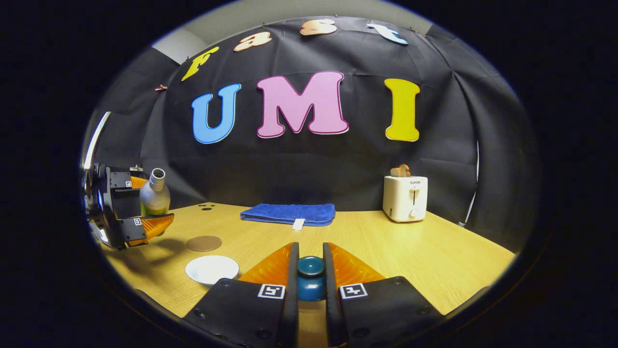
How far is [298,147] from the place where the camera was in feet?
2.134

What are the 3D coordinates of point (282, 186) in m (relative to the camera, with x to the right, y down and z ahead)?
(-0.126, 0.040, 0.706)

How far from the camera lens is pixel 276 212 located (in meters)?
0.606

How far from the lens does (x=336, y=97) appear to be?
1.807 feet

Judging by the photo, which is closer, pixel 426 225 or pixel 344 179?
pixel 426 225

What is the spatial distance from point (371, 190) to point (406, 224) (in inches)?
10.03

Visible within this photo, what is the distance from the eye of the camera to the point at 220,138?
68.6 cm

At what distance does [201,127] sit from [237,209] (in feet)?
1.874

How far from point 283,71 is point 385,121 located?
1.751 ft

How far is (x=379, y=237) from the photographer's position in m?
0.369

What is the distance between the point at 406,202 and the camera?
1.390 ft

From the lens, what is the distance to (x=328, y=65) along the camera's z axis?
52.0 centimetres

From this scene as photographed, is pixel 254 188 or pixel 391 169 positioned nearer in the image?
pixel 391 169

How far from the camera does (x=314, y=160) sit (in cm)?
65.5

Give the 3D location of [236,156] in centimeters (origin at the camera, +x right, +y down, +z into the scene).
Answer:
(-36.3, -12.2, 70.3)

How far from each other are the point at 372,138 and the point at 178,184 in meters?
1.192

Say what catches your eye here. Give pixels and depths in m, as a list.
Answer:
- white toaster [405, 198]: 0.427 m
